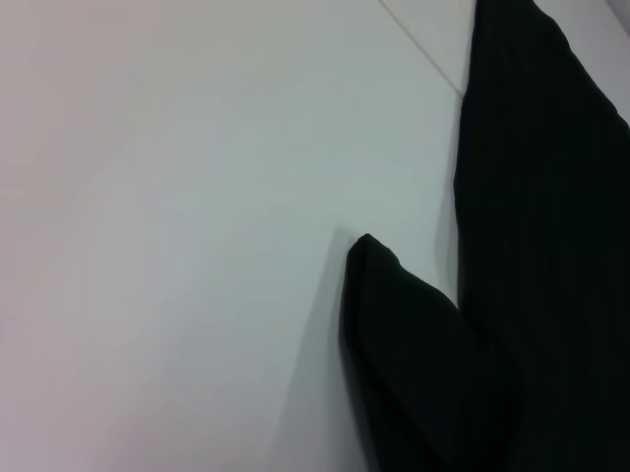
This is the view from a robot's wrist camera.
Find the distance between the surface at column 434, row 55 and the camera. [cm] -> 38.0 centimeters or so.
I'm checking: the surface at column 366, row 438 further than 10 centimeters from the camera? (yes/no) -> Yes
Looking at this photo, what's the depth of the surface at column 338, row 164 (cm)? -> Roughly 26.5 centimeters from the viewpoint.
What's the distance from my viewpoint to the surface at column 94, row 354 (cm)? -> It's roughly 15.6 centimeters from the lens.
